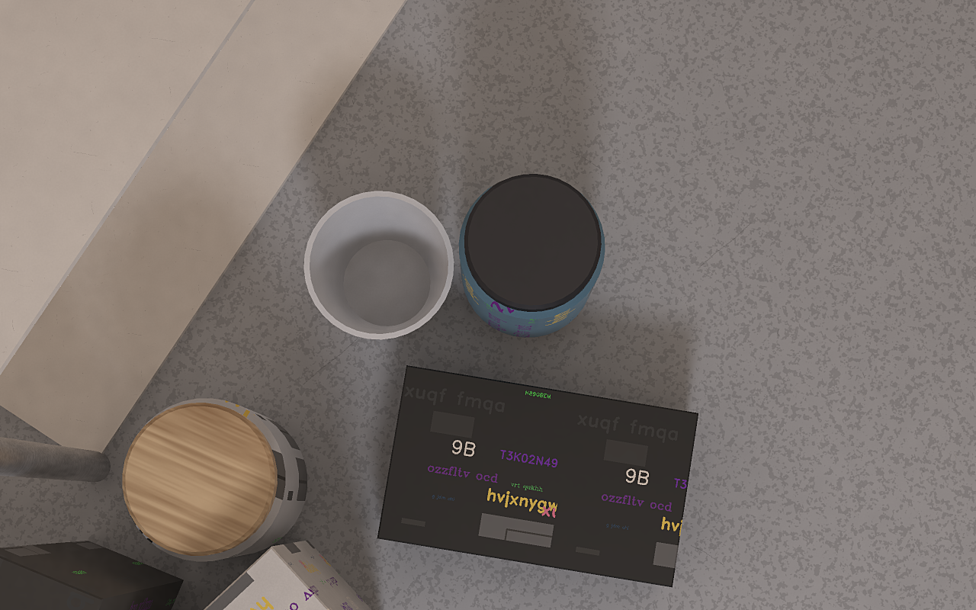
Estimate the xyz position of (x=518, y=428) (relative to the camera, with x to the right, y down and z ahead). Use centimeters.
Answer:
(1.6, 6.8, 97.4)

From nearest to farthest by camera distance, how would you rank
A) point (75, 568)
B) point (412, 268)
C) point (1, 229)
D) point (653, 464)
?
1. point (1, 229)
2. point (75, 568)
3. point (653, 464)
4. point (412, 268)

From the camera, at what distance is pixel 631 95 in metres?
1.053

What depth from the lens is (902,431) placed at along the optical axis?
1030 millimetres

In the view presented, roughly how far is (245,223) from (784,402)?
32.9 cm

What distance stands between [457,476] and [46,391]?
0.811 ft

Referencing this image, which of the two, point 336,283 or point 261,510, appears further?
point 336,283

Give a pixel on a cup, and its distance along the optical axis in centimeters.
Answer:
[378, 264], 103.7 centimeters

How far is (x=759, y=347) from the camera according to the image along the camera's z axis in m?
1.036

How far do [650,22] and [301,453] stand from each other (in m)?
0.325

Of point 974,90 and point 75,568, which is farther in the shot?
point 974,90

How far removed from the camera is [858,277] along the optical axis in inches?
40.96

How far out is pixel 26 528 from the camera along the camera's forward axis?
1.024 m

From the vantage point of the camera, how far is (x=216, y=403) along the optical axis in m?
0.912

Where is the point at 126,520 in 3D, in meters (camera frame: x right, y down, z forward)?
(-0.208, 0.124, 1.024)

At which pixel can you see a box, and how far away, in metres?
[538, 476], 0.971 metres

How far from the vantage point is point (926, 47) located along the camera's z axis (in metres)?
1.056

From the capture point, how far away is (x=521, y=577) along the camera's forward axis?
1.021 m

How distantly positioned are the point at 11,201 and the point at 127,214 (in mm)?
284
